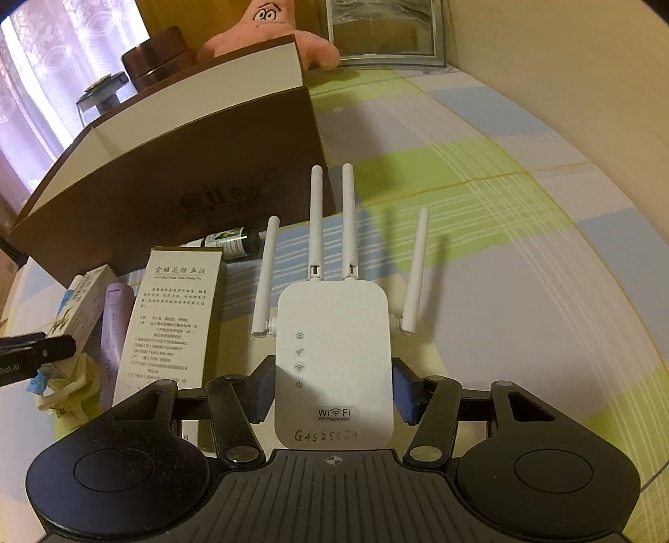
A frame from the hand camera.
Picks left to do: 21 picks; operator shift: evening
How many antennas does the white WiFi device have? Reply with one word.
Four
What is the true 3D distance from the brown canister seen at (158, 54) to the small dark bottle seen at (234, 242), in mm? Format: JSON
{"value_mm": 384}
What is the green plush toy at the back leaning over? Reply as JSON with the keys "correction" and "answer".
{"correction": "The plush toy is pink, not green", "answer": "the big brown box"}
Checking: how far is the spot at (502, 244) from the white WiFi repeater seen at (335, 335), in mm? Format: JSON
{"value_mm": 166}
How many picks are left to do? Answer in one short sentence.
There are 21 picks left to do.
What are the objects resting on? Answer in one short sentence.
They are resting on a surface covered with a checked cloth in green, blue and pale tones.
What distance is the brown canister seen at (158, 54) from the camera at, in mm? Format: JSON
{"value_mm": 319}
